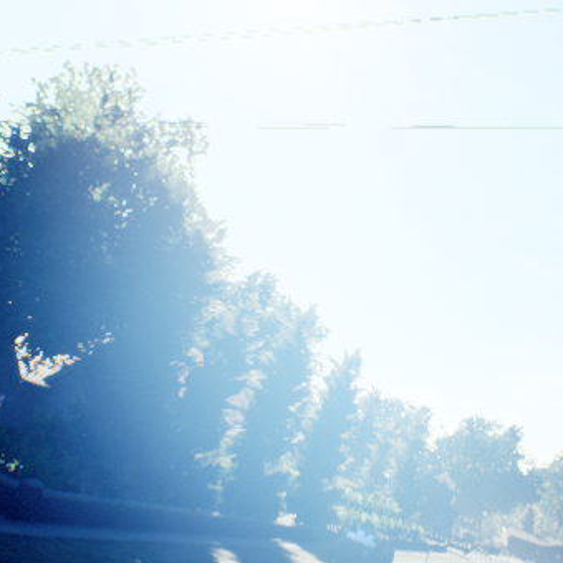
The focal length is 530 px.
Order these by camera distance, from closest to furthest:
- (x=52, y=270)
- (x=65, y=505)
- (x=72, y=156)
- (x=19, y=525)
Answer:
(x=19, y=525), (x=65, y=505), (x=72, y=156), (x=52, y=270)

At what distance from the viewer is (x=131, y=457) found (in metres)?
17.5

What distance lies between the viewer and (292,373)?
2590 cm

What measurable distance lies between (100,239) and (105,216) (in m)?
1.60

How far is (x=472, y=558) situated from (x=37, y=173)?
190ft

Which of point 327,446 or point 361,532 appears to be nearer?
point 361,532

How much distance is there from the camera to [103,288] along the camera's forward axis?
2295cm

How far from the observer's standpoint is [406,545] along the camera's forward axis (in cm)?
4078

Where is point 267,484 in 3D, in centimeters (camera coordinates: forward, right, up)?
(2377, -42, -908)

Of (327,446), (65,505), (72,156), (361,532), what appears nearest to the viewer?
(65,505)

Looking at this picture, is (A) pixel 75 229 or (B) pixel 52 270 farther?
(B) pixel 52 270

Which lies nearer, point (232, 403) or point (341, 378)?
point (232, 403)

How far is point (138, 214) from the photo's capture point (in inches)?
925

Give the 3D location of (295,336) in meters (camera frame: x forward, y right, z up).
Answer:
(26.22, 0.92, -2.77)

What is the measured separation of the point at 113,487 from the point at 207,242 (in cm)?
854

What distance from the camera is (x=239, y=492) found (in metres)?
23.2

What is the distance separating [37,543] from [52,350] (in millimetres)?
8666

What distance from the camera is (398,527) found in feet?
131

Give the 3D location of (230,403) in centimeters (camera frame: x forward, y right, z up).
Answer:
(2230, -184, -504)

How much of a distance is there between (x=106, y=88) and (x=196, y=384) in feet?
35.2

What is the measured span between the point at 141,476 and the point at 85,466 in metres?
1.67

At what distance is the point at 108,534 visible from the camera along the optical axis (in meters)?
15.5

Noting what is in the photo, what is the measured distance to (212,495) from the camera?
69.1ft
